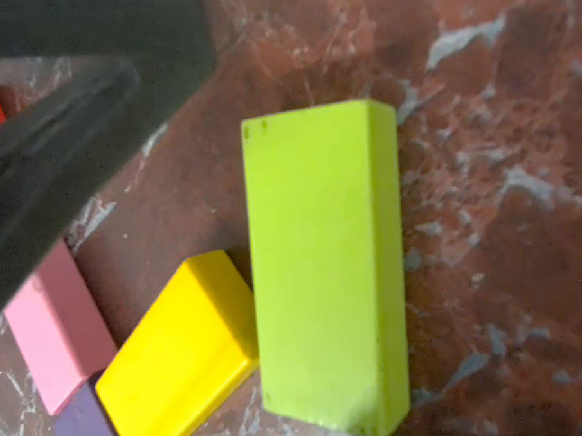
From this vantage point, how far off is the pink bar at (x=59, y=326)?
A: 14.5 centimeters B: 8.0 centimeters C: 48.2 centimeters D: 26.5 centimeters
A
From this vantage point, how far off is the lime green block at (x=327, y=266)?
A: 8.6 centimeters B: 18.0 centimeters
A
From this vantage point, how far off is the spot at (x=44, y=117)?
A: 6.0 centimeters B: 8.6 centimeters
B
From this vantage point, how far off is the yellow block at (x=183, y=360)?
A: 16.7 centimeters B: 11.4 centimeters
B
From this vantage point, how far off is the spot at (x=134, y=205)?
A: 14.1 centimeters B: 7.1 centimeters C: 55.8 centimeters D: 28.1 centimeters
A
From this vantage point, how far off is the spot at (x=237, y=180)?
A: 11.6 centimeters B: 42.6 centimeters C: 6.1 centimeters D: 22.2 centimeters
A
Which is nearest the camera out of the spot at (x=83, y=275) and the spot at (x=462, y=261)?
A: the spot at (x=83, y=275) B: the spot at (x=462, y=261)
B
